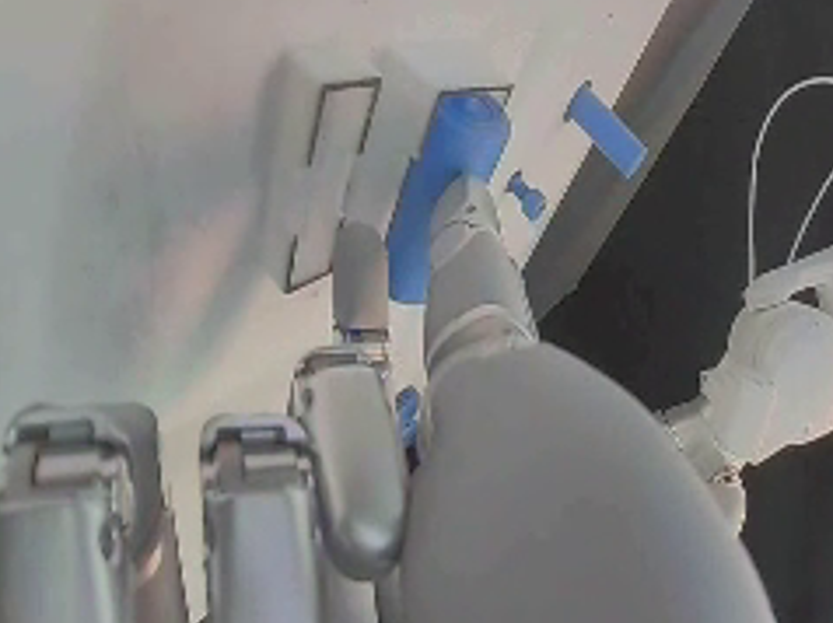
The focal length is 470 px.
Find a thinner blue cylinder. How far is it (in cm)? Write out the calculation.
Location: (593, 117)
Endpoints: (575, 97), (639, 166)
Span in pixels = √((639 − 575)² + (166 − 97)²) = 94 px
Physical span ≈ 4.1 cm
Depth = focal length × physical span ÷ span in pixels = 470 × 4.1 ÷ 94 = 20.5 cm
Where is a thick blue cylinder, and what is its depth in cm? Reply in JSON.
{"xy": [470, 134], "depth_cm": 12.0}
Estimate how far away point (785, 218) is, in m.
0.565
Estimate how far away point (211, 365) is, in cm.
14.1
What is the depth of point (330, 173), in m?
0.112
